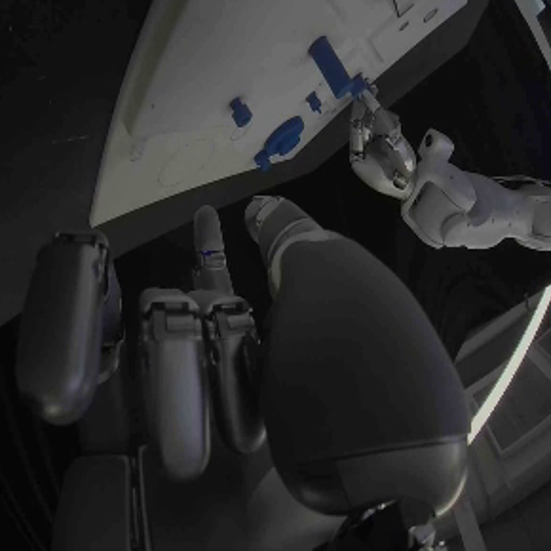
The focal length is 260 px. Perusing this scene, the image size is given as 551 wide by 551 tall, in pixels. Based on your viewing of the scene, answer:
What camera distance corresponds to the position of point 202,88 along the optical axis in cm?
12.9

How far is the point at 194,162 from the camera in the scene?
235 mm

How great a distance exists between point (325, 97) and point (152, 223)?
264 millimetres

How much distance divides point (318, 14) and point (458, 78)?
3.697 ft

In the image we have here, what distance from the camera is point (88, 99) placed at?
0.328ft

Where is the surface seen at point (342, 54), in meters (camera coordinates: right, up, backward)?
(0.070, 0.179, -0.216)

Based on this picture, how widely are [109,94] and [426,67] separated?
662 millimetres

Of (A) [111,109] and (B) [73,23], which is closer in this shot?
(B) [73,23]

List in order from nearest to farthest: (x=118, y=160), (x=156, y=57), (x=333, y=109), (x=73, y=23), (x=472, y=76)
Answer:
(x=73, y=23) → (x=156, y=57) → (x=118, y=160) → (x=333, y=109) → (x=472, y=76)

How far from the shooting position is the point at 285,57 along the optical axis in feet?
0.505

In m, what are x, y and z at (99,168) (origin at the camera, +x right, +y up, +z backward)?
(-0.125, 0.060, -0.149)

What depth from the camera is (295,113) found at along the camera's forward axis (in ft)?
0.952

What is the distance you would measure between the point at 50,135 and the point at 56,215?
72 millimetres

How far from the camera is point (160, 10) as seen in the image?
82 millimetres

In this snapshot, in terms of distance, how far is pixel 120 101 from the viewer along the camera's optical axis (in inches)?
4.47

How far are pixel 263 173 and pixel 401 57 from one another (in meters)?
0.292

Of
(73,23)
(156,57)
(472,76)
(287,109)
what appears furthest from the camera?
(472,76)

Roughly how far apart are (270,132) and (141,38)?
21.4 centimetres

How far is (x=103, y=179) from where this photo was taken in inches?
6.11

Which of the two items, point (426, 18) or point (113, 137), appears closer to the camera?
point (113, 137)

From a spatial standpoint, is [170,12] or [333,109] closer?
[170,12]

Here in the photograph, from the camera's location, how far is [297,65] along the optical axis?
0.172 m

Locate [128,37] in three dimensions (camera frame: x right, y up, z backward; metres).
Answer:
(-0.070, 0.091, -0.088)
